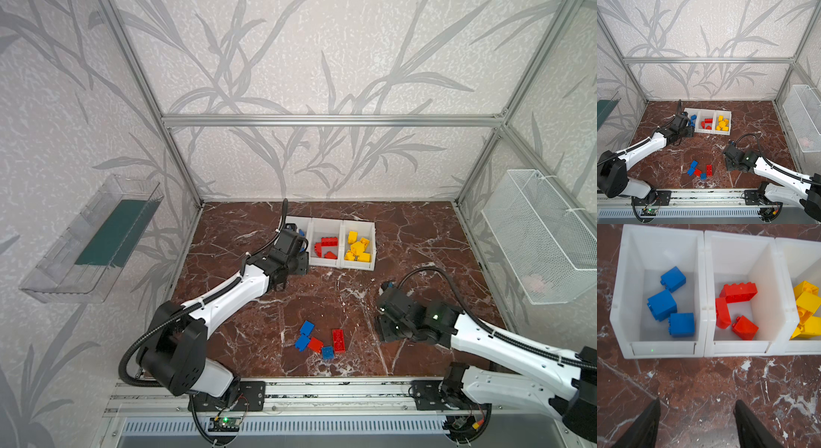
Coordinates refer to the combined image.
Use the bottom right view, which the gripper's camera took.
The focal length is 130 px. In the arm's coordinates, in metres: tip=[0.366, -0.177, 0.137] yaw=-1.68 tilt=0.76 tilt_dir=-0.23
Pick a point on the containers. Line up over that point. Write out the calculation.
Containers: at (662, 348)
Going straight down, the gripper lands at: (687, 389)
Gap right in the picture ≈ -0.041 m
Gap up in the picture ≈ 0.058 m
Picture right, in the arm's axes = (cos(yaw), sin(yaw)) = (cos(-1.68), sin(-1.68)) = (-0.109, -0.994)
Picture up, in the arm's axes = (-sin(yaw), cos(yaw)) = (0.994, -0.109)
Move = gap right × picture right + gap up × picture up = -0.041 × (-0.109, -0.994) + 0.058 × (0.994, -0.109) = (0.062, 0.034) m
Target = tip + move = (0.366, -0.177) + (0.062, 0.034) = (0.428, -0.143) m
Distance to move = √(0.062² + 0.034²) = 0.071 m
Already lined up (within 0.02 m)? 0.071 ≥ 0.02, so no
